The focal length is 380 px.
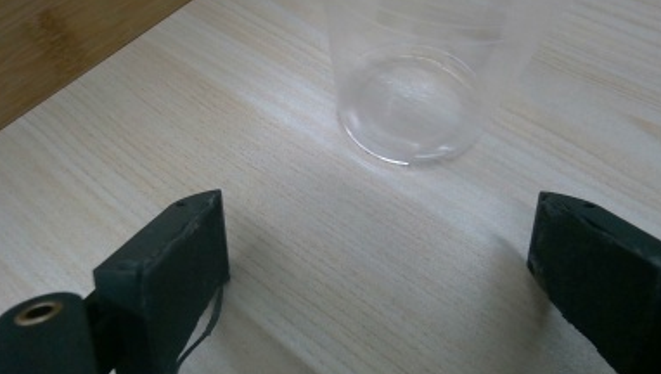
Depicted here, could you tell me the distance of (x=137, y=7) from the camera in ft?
0.466

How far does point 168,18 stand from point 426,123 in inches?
4.61

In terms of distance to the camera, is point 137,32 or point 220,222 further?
point 137,32

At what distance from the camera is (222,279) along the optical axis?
0.316ft

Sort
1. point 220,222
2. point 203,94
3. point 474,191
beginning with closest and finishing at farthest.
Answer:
point 220,222
point 474,191
point 203,94

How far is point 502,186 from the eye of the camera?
0.365 ft

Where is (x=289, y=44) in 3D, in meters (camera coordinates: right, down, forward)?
(-0.015, -0.055, 0.144)

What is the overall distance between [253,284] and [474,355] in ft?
0.191

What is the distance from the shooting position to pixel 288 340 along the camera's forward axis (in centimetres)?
9.3

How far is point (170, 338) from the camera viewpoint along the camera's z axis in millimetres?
65

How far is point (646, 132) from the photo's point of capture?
0.384ft

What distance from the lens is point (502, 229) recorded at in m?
0.105

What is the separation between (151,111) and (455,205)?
10.5 cm

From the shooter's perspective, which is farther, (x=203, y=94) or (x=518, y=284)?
(x=203, y=94)

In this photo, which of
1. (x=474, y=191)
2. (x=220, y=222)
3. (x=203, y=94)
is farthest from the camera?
(x=203, y=94)

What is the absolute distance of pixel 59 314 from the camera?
0.174 feet

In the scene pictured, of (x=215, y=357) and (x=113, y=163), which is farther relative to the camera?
(x=113, y=163)

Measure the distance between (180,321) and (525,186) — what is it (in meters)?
0.098

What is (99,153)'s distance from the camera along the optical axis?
0.402ft

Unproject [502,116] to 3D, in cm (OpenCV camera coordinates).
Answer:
(5.8, -2.3, 12.3)

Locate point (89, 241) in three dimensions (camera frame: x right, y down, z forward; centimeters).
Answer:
(-6.8, 1.5, 10.8)

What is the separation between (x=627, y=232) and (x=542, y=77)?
84mm

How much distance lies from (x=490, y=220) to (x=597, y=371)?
0.043 metres
